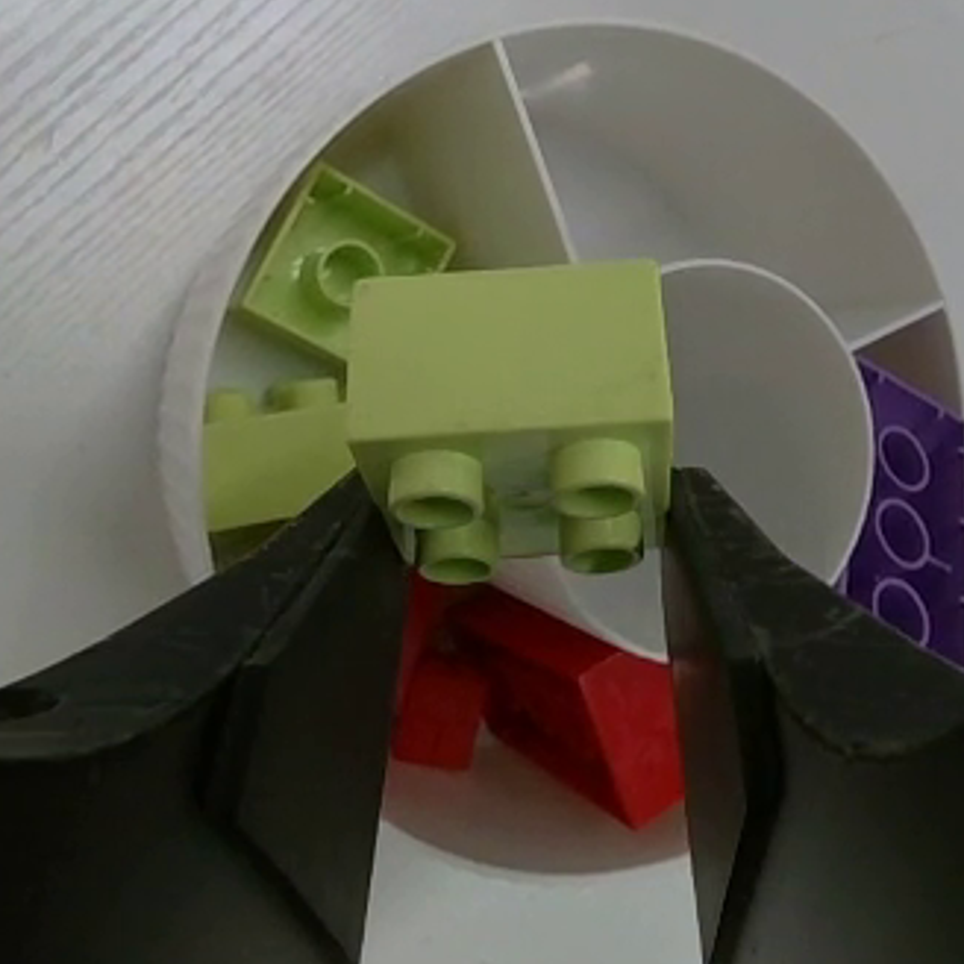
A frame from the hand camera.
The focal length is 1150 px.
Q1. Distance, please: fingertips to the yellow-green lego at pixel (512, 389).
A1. approx. 3.3 centimeters

